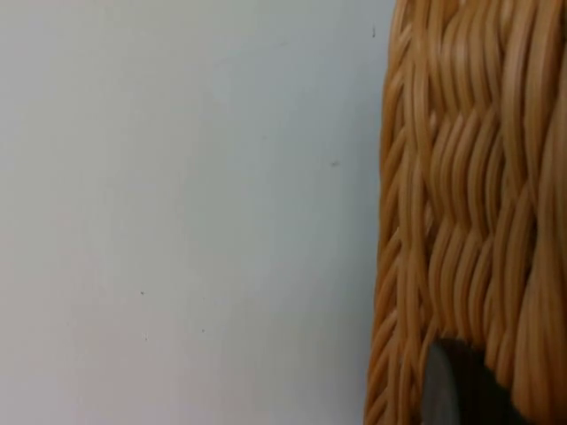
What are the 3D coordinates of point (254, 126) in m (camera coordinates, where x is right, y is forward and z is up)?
(-0.016, 0.263, 0.047)

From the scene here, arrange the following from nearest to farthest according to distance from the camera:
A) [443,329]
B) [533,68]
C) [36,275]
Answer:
[533,68], [443,329], [36,275]

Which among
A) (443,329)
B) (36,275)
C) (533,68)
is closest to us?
(533,68)

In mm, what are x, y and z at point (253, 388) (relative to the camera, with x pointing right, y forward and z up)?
(-17, 277, -84)

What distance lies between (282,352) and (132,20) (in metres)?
0.174

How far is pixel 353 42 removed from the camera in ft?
0.966

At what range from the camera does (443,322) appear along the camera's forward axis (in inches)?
5.01

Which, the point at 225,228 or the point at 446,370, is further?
the point at 225,228

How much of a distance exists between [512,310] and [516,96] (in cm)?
3.8

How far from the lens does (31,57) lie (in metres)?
0.205

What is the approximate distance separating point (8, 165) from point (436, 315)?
16.3 centimetres

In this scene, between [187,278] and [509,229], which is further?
[187,278]

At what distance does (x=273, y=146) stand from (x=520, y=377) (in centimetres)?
19.3

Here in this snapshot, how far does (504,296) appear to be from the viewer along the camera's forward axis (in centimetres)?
10.2

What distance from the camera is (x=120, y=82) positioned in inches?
8.83

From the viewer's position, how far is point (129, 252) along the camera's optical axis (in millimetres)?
233

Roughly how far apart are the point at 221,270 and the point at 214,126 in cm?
6.8

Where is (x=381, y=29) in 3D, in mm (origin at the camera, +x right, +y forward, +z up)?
(53, 306, 108)

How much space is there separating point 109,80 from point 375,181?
157mm

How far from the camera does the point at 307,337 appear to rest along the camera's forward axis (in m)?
0.295

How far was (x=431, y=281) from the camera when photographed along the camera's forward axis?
0.427ft

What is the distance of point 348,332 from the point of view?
1.023ft

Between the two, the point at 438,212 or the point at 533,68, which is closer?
the point at 533,68
